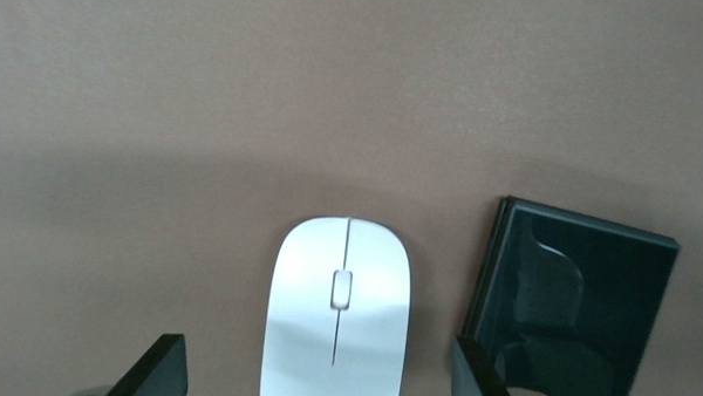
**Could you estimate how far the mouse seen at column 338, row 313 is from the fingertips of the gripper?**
2.1 centimetres.

